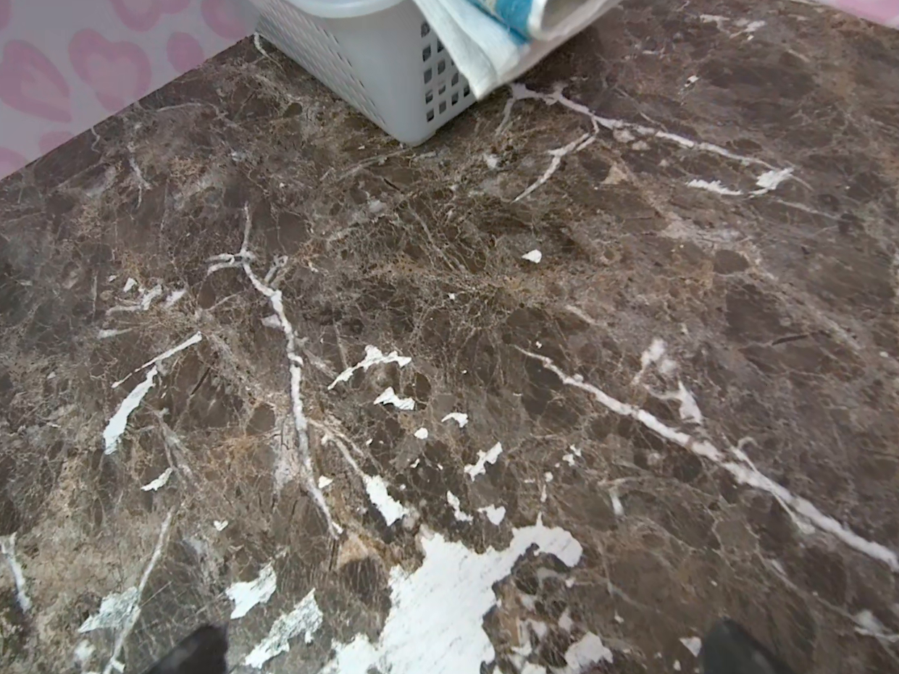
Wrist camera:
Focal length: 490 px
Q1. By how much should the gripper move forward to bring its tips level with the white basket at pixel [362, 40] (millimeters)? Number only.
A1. 232

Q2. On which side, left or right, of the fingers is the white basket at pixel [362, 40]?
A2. left

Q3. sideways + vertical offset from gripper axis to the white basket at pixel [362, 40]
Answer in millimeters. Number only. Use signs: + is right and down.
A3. (-47, -117)

